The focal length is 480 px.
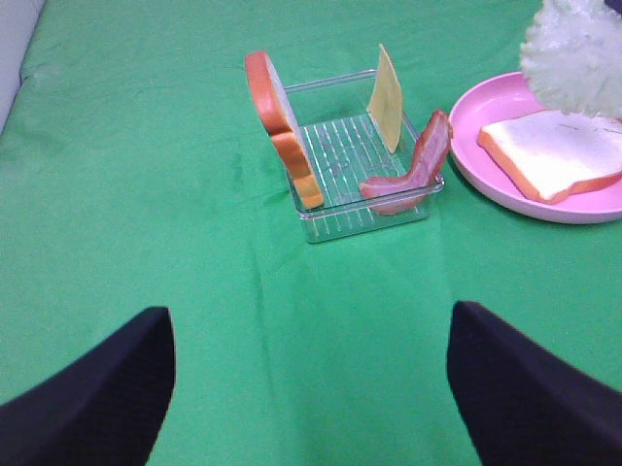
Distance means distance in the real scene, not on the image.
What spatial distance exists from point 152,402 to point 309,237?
0.342 m

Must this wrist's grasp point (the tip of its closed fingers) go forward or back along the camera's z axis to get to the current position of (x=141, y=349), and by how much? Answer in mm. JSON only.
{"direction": "back", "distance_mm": 22}

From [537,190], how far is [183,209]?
13.32 inches

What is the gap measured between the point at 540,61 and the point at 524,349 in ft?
1.210

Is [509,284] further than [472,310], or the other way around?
[509,284]

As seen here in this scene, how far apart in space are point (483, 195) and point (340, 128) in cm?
17.6

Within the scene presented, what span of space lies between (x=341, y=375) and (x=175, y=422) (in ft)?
0.411

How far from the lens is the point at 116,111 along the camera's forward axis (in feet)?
1.990

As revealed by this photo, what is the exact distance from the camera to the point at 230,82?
63.0cm

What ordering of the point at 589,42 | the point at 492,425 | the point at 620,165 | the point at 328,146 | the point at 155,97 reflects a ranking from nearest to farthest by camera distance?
1. the point at 492,425
2. the point at 589,42
3. the point at 620,165
4. the point at 328,146
5. the point at 155,97

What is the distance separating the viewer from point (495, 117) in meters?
0.529

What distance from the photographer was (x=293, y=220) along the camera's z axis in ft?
1.526

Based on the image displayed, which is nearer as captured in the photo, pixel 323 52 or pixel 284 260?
pixel 284 260

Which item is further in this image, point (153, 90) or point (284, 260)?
point (153, 90)

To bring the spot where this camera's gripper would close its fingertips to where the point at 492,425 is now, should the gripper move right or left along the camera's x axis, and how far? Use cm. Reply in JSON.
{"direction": "right", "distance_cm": 3.7}

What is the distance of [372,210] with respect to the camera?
44.1 centimetres

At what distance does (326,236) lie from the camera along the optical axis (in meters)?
0.445

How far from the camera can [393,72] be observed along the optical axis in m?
0.481

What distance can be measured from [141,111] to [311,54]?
0.237m

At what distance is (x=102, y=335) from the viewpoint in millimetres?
401

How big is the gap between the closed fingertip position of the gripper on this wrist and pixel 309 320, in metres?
0.279

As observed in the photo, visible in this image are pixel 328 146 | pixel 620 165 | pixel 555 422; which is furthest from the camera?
pixel 328 146

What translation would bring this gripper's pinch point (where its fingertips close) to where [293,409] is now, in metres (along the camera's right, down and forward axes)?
(-0.011, 0.111, 0.228)

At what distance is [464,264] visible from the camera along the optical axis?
0.418 meters

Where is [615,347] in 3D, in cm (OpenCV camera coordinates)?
(22.8, 10.1, 36.0)

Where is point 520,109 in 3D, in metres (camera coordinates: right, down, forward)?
(0.234, -0.113, 0.534)

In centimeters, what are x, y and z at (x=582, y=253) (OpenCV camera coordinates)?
(23.5, 3.6, 41.5)
